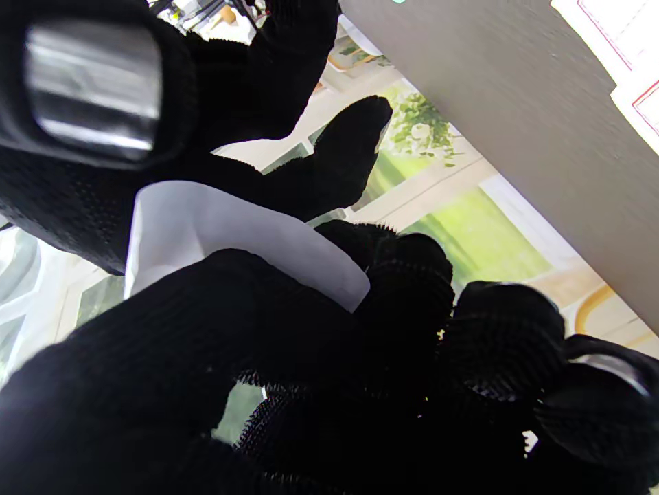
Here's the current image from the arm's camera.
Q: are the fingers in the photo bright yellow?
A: no, they're black
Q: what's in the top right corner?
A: it's some white paper-like pieces with thin red lines on them.
Q: which one is more distant point 410,323 or point 467,113
A: Farther: point 467,113
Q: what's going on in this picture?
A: black gloved-looking fingers are holding a thin white piece of something over a surface printed with a bright, leafy scene, next to a plain grey area.
Q: Checking: how far is the label near 212,231 from my camera right now? Measure in m.
A: I'd estimate 0.099 m.
Q: Which is the more distant of point 484,331 and point 474,208?
A: Probably point 474,208.
